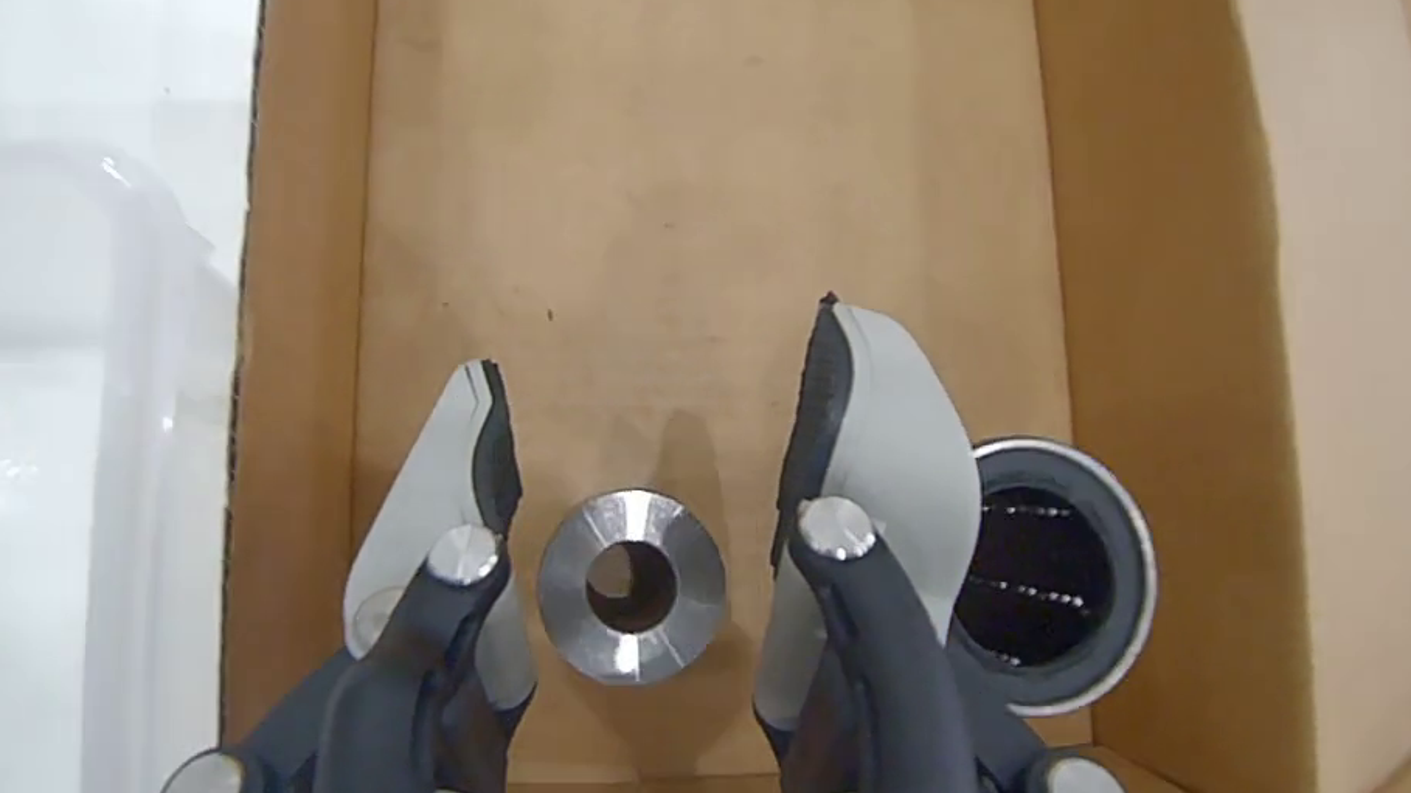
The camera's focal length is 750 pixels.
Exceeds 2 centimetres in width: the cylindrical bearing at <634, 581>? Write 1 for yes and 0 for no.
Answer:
1
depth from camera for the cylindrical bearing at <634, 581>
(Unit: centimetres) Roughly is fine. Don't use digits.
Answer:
Sixteen centimetres.
